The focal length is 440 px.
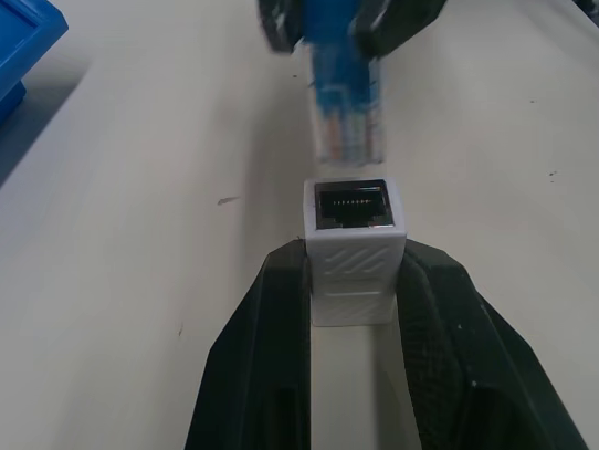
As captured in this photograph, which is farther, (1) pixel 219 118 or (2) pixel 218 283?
(1) pixel 219 118

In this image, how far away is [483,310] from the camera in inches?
2.66

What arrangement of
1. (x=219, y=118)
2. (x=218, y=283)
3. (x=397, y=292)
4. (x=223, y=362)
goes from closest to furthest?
(x=223, y=362)
(x=397, y=292)
(x=218, y=283)
(x=219, y=118)

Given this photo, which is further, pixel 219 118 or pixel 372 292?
pixel 219 118

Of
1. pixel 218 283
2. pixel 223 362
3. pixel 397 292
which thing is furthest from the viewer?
pixel 218 283

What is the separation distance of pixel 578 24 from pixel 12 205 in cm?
27.6

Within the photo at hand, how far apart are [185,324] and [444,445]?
7.4cm

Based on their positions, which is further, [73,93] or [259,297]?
[73,93]

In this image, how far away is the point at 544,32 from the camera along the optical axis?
21.5 cm

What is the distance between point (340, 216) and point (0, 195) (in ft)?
0.459

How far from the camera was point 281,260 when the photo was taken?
8.6 cm

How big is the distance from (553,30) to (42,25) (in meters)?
0.235

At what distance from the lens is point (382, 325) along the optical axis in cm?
10.6

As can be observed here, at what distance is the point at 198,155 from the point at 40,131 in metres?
0.076

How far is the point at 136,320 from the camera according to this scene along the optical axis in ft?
0.391

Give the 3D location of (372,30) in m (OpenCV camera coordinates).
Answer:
(0.011, -0.029, 0.065)

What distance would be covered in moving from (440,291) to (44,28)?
0.173 meters

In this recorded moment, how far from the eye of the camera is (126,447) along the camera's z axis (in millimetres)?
98

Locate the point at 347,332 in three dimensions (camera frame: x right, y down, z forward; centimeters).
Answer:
(1.2, 2.6, 10.6)

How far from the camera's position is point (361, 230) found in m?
0.084

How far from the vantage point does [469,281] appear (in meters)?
0.074

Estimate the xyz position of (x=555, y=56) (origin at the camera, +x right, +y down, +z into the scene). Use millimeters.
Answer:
(122, -80, 199)

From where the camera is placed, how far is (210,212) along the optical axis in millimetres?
145
